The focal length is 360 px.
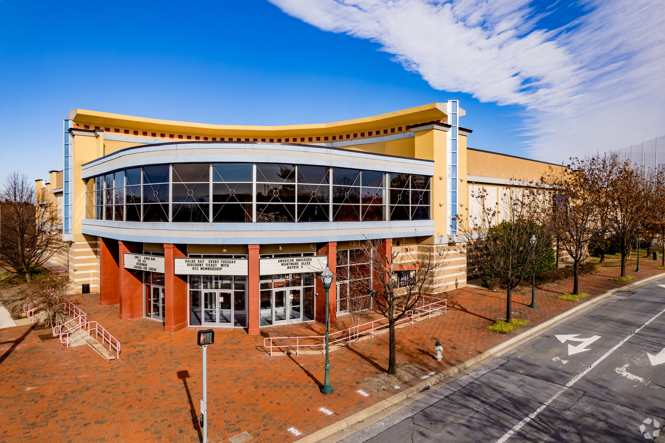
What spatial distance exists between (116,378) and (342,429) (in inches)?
341

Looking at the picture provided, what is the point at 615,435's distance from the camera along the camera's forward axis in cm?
948

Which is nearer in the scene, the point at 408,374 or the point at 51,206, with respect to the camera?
the point at 408,374

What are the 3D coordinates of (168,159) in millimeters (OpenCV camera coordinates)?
(-8288, -3140, 18141)

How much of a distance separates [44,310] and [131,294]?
5847 mm

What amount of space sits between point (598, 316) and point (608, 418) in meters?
12.0

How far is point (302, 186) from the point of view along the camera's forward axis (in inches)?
745

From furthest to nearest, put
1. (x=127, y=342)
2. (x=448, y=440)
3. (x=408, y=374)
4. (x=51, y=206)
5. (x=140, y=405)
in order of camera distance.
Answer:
(x=51, y=206)
(x=127, y=342)
(x=408, y=374)
(x=140, y=405)
(x=448, y=440)

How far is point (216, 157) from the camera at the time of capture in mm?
17656

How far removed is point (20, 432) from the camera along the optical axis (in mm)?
9789

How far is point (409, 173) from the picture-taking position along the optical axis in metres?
23.7

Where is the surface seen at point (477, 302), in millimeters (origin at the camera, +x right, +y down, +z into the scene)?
(9522, 5342, 23594)

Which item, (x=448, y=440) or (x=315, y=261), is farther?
(x=315, y=261)

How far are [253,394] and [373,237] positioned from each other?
38.2ft

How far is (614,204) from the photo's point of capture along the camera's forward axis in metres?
32.9

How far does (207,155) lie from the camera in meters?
17.7

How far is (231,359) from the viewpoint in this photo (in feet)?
48.5

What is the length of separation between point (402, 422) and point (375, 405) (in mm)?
994

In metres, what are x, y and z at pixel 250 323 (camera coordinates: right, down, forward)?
(-4.07, 5.09, 17.92)

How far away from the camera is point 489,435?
31.7ft

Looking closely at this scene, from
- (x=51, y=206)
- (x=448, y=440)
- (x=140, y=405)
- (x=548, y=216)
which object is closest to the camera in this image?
(x=448, y=440)

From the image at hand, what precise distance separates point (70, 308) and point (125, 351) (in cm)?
1032

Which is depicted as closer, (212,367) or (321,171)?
(212,367)
